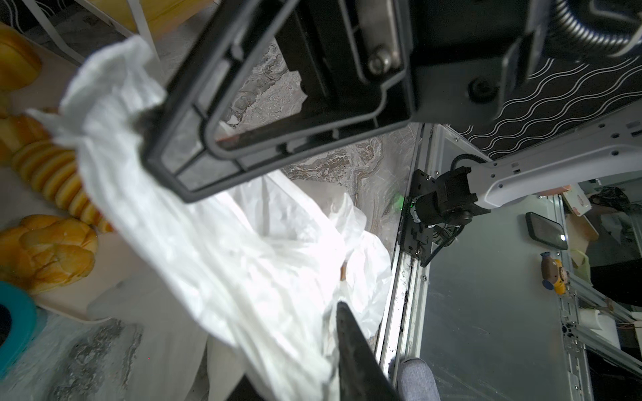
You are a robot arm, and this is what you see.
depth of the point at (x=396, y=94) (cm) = 8
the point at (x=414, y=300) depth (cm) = 44
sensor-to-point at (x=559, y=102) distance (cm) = 50
